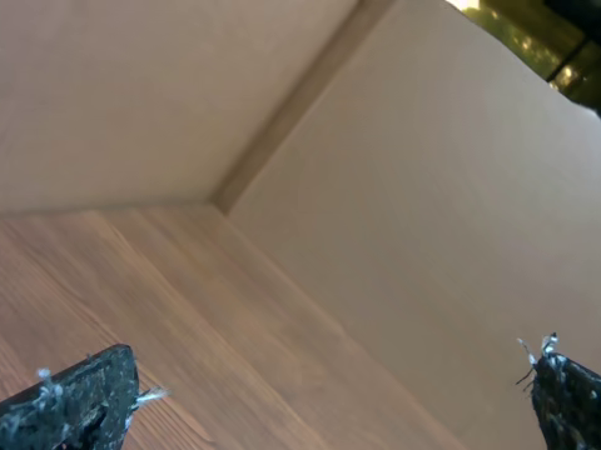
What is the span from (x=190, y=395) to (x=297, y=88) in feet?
2.511

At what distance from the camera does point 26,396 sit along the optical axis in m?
0.069

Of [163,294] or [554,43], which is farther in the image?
[554,43]

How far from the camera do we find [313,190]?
1.047 meters

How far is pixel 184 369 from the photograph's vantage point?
614 millimetres

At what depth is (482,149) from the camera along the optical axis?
0.891 meters

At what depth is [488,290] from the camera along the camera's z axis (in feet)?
2.973

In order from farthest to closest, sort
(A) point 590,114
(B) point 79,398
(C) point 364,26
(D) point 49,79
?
(C) point 364,26 → (A) point 590,114 → (D) point 49,79 → (B) point 79,398

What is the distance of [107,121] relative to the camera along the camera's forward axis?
686mm

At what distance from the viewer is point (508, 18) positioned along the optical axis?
2.350 metres

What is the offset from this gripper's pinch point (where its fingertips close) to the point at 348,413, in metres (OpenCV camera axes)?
(0.084, 0.325, 0.671)

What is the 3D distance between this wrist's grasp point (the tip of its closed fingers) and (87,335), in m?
0.559

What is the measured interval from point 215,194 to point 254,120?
0.238 m

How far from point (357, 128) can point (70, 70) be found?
24.16 inches

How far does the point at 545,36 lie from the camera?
2.276 meters

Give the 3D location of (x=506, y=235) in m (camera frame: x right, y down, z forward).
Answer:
(0.469, 0.024, 0.884)

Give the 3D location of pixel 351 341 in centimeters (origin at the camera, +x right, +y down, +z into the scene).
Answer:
(12.7, 29.1, 100.3)

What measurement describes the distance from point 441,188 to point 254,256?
487mm

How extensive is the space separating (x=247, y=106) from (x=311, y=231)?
0.343 meters

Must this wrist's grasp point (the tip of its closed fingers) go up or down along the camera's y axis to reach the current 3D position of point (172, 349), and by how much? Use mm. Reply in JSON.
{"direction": "down", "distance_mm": 154}

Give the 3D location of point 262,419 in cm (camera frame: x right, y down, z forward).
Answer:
(-5.7, 29.6, 62.5)

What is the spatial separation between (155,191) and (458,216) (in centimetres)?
68.7

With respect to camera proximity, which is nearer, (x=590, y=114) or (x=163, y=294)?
(x=163, y=294)

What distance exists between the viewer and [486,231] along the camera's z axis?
0.900 m

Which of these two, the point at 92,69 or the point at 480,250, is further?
the point at 480,250

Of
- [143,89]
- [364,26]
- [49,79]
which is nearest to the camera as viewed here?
[49,79]

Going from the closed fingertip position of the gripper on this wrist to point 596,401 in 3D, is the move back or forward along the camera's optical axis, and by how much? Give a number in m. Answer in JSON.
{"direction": "back", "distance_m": 0.027}
